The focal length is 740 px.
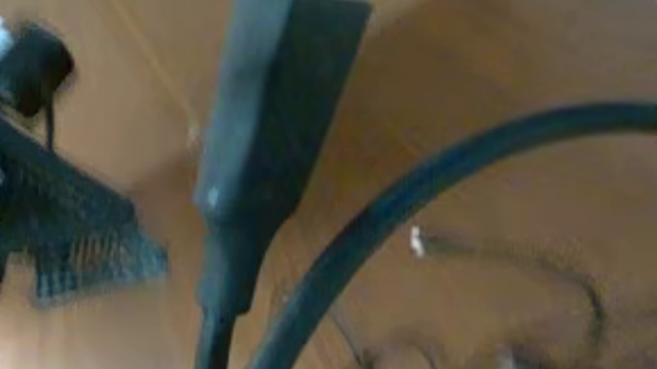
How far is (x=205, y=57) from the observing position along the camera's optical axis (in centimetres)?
81.9

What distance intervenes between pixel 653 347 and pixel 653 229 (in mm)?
90

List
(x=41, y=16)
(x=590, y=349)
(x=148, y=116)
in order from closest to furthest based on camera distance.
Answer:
(x=590, y=349)
(x=41, y=16)
(x=148, y=116)

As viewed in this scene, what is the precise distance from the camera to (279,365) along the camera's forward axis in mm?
78

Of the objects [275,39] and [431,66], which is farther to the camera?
[431,66]

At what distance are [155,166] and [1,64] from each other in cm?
52.0

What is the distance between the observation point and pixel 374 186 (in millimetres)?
655

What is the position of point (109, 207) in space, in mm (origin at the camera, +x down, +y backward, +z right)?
(10, -296, -91)

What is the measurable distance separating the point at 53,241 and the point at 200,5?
549mm

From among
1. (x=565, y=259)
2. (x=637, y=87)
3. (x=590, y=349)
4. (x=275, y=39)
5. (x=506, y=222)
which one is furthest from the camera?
(x=637, y=87)

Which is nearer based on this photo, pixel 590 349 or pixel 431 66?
pixel 590 349

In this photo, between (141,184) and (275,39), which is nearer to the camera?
(275,39)

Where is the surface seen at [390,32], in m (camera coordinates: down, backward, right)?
(-0.171, -0.847, 0.067)

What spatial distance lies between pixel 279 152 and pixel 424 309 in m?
0.46

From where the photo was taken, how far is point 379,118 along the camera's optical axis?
0.73m

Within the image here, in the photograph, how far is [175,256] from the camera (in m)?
0.70

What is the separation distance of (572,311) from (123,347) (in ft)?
1.21

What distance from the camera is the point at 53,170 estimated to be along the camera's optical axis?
29.0cm

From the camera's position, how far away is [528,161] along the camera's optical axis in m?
0.60

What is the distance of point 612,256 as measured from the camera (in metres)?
0.51

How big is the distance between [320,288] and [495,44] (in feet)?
2.28

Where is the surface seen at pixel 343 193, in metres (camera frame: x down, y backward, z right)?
(0.008, -0.666, 0.010)

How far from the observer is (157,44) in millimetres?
792
